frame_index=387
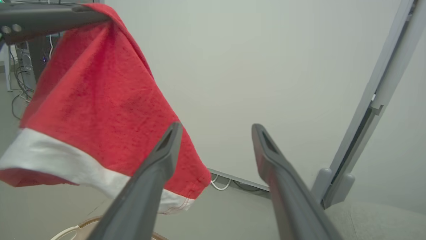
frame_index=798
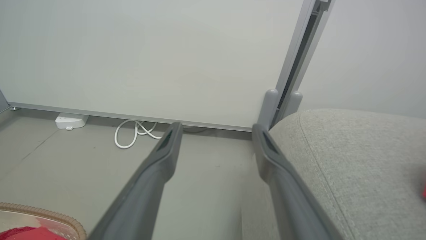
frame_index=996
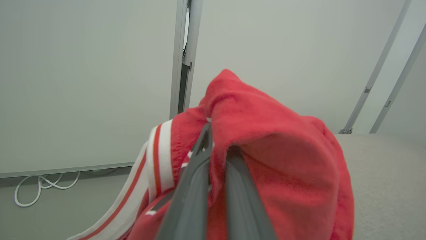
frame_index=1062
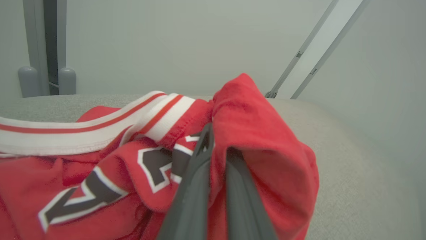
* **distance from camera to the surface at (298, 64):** 1188 millimetres
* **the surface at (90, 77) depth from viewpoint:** 533 millimetres
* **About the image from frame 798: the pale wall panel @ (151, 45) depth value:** 498 millimetres
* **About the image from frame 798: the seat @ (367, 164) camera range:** 171 millimetres
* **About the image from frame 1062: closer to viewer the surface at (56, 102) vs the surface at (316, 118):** the surface at (56, 102)
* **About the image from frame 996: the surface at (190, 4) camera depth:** 568 millimetres
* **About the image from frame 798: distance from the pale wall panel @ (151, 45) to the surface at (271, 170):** 520 millimetres
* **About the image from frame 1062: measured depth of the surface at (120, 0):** 443 millimetres
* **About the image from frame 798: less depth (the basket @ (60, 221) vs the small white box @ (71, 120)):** the basket
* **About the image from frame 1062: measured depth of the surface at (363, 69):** 864 millimetres
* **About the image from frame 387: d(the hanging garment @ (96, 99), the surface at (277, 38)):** 549 millimetres
